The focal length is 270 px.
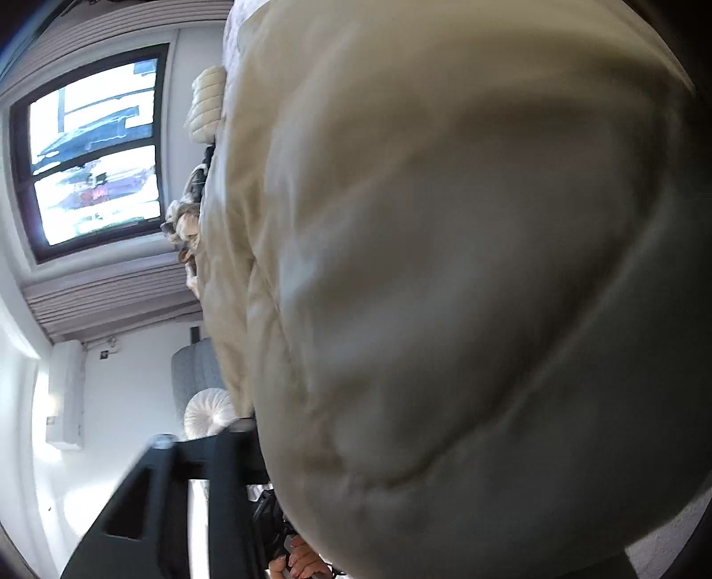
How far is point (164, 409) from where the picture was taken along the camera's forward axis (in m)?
1.574

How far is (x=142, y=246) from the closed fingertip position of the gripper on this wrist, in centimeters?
211.9

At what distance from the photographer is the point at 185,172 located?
54.17 inches

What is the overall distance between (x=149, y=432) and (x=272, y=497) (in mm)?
1870

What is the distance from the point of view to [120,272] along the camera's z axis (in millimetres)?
1405

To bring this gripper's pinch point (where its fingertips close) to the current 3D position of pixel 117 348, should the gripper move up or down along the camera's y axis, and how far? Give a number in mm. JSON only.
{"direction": "down", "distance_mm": 291}

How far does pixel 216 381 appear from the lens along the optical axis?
4.788 ft

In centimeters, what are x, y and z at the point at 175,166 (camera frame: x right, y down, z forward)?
(-111.8, -88.3, 131.8)

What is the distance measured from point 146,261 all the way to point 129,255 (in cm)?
17.6

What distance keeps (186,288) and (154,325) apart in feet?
1.634

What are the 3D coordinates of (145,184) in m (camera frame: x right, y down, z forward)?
(-1.480, -0.877, 1.420)

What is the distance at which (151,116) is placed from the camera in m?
1.074

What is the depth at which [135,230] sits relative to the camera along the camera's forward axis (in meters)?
1.527

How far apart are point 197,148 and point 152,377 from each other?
1646 mm

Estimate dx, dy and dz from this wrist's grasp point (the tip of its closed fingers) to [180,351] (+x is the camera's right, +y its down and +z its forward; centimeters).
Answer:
(-124.0, 27.3, 155.8)

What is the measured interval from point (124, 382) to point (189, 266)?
149.3cm

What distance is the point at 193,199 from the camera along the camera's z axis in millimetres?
666

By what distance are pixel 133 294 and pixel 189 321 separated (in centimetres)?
59.0

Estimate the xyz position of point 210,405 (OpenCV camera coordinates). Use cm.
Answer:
(-72.4, 48.9, 120.7)

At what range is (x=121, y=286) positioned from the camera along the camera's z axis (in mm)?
1470

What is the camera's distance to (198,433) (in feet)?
3.715
